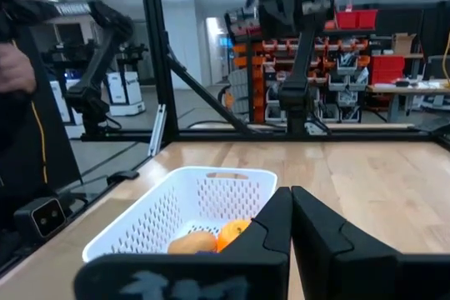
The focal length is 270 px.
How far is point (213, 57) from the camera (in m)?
4.779
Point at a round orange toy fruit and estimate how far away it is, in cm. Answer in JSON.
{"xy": [229, 229], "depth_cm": 30.2}
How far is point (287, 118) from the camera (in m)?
0.739
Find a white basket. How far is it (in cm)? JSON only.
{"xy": [197, 199], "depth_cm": 38.4}
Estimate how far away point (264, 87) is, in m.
2.445
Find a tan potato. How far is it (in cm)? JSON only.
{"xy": [199, 241], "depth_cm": 29.5}
